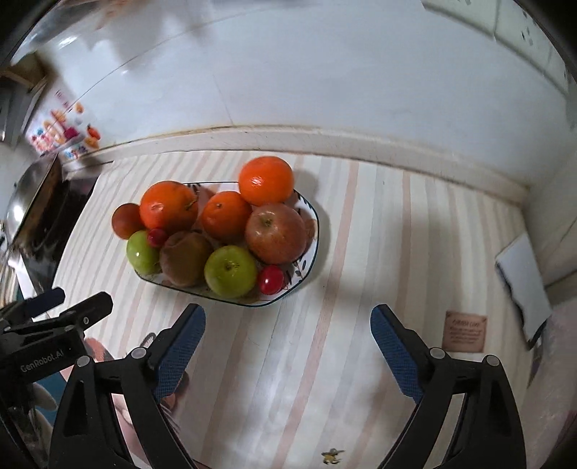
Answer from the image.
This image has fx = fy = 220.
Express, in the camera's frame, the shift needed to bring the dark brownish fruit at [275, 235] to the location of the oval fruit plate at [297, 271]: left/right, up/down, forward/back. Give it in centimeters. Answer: 2.2 centimetres right, then 3.6 centimetres down, then 3.0 centimetres forward
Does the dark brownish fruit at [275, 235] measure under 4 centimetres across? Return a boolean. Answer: False
